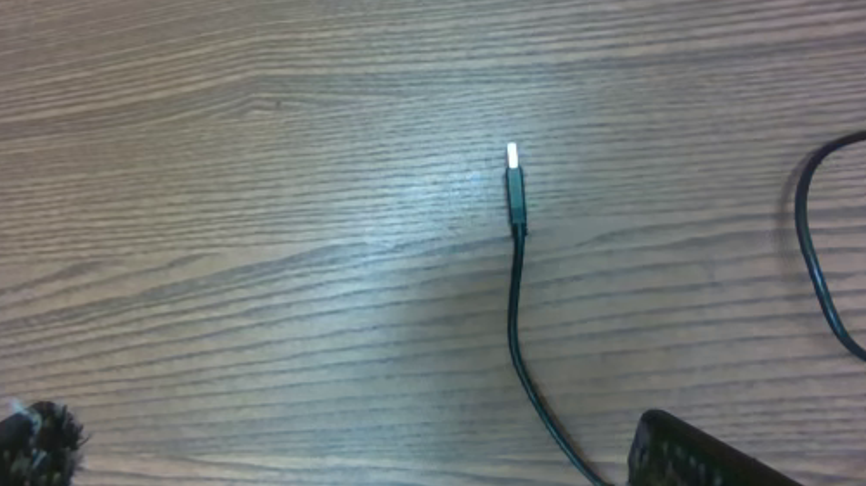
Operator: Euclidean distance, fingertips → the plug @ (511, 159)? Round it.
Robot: 23 cm
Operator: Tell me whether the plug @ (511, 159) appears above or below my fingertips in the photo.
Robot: above
